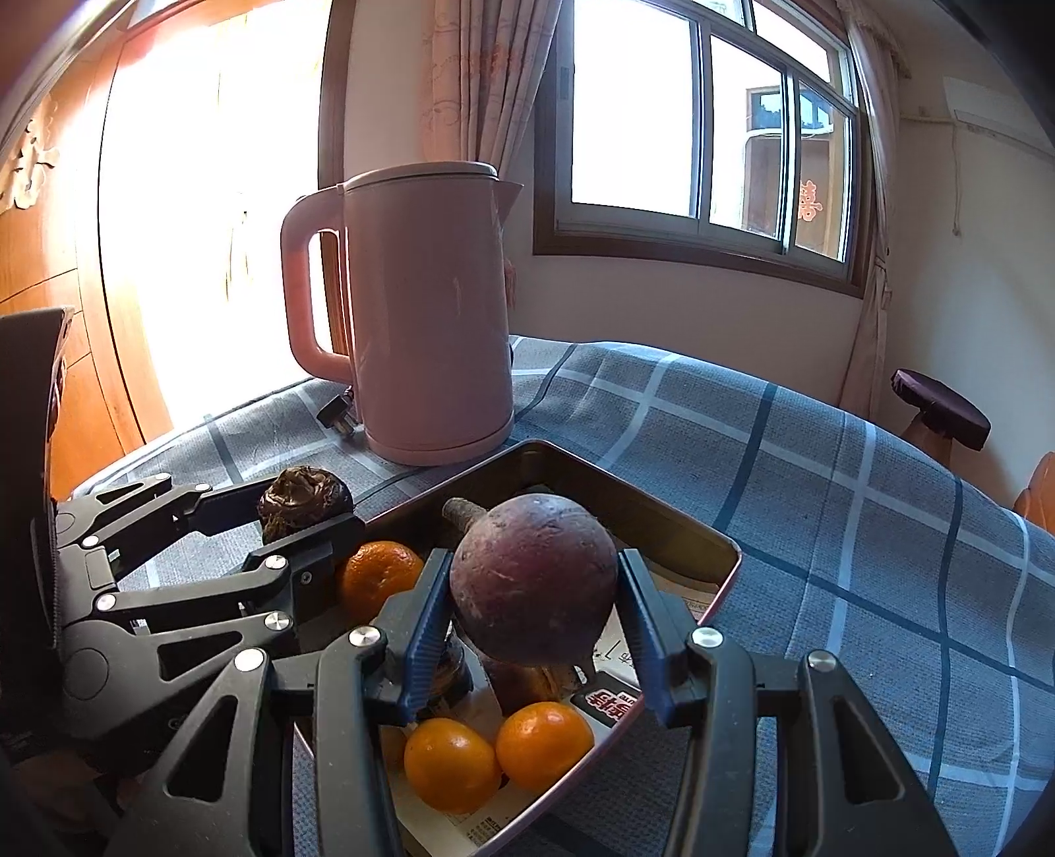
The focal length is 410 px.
The large purple fruit at (533, 572) appears at a camera distance of ninety-one millimetres.
To fit around the large purple fruit at (533, 572), the fingers should spread forty-two millimetres.
